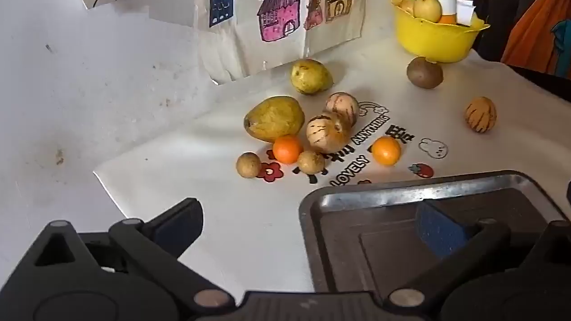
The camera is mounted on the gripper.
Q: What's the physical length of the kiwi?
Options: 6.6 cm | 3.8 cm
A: 6.6 cm
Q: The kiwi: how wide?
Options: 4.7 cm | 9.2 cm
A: 4.7 cm
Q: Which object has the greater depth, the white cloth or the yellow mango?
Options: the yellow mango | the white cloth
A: the yellow mango
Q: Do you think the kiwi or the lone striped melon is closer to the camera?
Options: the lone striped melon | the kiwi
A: the lone striped melon
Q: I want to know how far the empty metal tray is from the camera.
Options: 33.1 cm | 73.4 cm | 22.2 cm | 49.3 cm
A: 33.1 cm
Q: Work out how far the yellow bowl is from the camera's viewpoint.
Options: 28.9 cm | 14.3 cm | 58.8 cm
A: 58.8 cm
